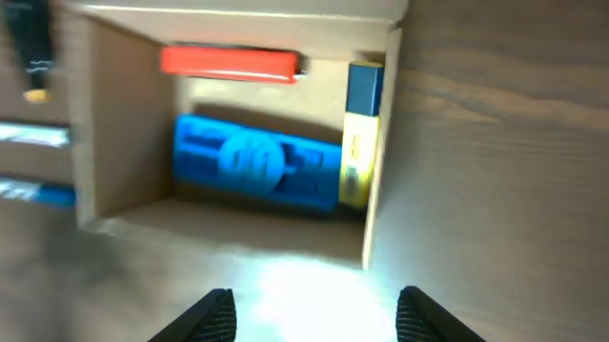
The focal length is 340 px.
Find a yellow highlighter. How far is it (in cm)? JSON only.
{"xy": [365, 72], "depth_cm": 22.2}
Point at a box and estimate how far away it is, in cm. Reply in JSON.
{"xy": [129, 99], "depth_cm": 25.0}
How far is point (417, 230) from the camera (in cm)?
28.6
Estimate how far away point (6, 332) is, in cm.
39.8
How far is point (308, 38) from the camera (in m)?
0.219
